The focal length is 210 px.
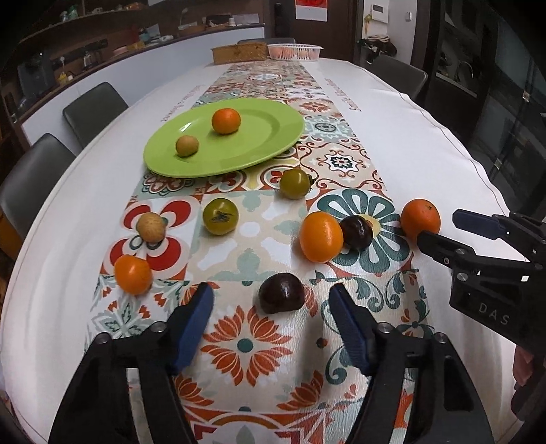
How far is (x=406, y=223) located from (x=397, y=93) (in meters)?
0.56

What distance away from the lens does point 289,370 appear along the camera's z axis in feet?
0.36

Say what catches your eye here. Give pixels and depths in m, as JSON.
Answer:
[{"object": "tan fruit", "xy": [151, 226], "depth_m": 0.153}, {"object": "patterned runner", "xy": [252, 345], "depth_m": 0.119}, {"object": "green plate", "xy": [269, 143], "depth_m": 0.225}, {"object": "dark plum", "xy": [281, 297], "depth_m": 0.120}]

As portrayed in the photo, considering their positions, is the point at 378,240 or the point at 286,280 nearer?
the point at 286,280

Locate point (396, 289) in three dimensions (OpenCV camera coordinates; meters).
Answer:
(0.095, 0.043, 0.135)

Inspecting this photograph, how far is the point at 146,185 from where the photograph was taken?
21.5 cm

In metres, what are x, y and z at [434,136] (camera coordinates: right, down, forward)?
(0.331, -0.193, 0.293)

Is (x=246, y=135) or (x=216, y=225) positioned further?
(x=246, y=135)

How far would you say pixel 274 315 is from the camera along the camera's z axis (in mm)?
131

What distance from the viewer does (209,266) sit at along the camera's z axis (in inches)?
6.05

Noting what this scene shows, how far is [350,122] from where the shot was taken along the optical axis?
0.946 feet

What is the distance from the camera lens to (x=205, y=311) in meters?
0.10

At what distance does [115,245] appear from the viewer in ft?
0.55

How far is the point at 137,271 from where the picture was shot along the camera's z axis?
12.7cm

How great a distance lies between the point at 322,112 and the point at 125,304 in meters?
0.38

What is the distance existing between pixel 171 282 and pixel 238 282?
5.3cm

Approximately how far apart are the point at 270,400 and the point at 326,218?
12.6 centimetres

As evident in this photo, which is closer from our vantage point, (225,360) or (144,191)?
(225,360)
